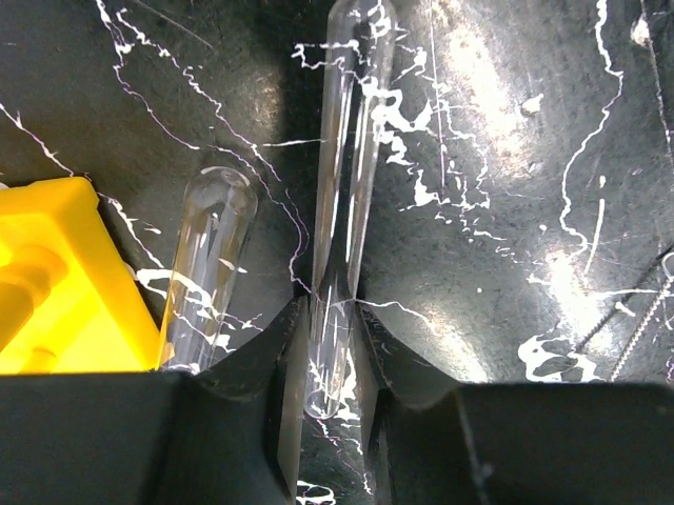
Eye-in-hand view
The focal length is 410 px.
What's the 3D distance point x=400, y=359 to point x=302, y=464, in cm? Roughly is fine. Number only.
16

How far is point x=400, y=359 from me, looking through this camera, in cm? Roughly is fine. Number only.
9

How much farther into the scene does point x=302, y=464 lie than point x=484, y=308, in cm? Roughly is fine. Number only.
7

